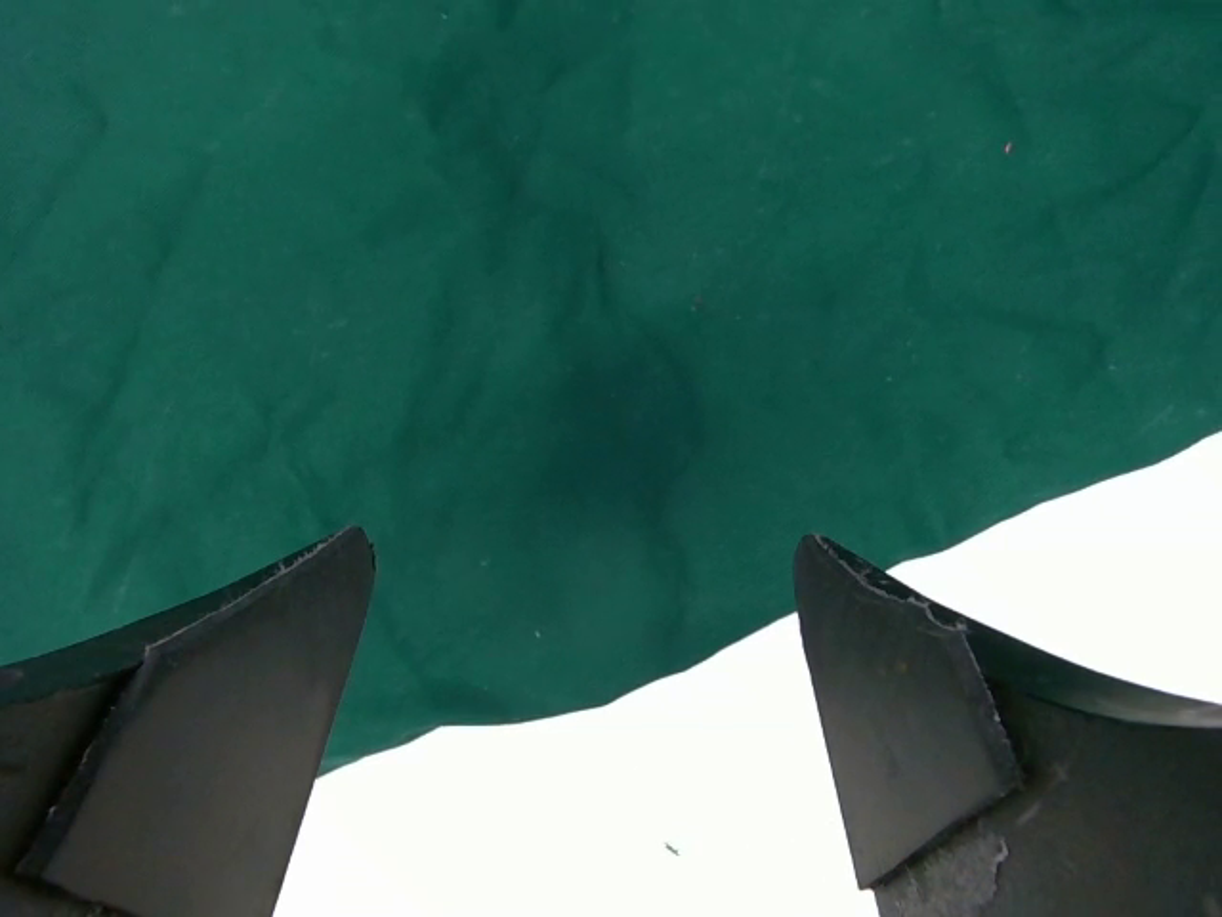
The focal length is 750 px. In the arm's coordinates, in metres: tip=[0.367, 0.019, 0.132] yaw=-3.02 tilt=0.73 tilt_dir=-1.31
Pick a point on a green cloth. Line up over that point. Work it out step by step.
Green cloth: pixel (596, 300)
Where the gripper would land: (628, 470)
Offset right in the image ≈ -0.010 m
Offset up in the image ≈ 0.055 m
Image right, in the arm's axes = (cos(yaw), sin(yaw)) = (cos(-3.02), sin(-3.02)) = (-0.993, -0.121)
Image up, in the arm's axes = (-sin(yaw), cos(yaw)) = (0.121, -0.993)
Move = offset right × image right + offset up × image up = -0.010 × (-0.993, -0.121) + 0.055 × (0.121, -0.993) = (0.017, -0.053) m
New position = tip + move = (0.367, 0.019) + (0.017, -0.053) = (0.384, -0.034) m
Distance to move = √(0.017² + (-0.053)²) = 0.056 m
Lined up already (within 0.02 m)? 0.056 ≥ 0.02, so no
